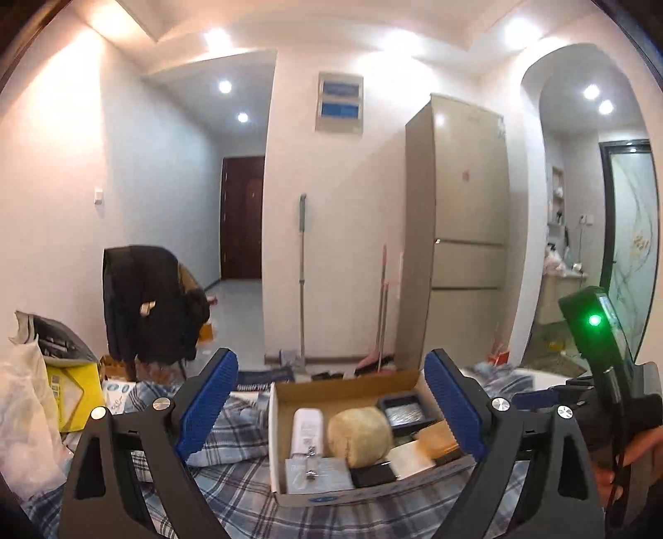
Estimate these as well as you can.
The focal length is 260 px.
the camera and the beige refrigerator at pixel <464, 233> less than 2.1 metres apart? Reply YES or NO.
YES

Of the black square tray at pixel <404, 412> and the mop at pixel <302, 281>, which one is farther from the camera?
the mop

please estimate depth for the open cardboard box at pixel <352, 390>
0.36 metres

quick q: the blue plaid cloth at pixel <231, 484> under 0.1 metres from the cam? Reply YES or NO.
NO

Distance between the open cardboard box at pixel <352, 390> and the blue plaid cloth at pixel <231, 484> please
0.23 metres

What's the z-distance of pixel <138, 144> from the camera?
1.52 metres

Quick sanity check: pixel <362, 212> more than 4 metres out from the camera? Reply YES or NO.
NO

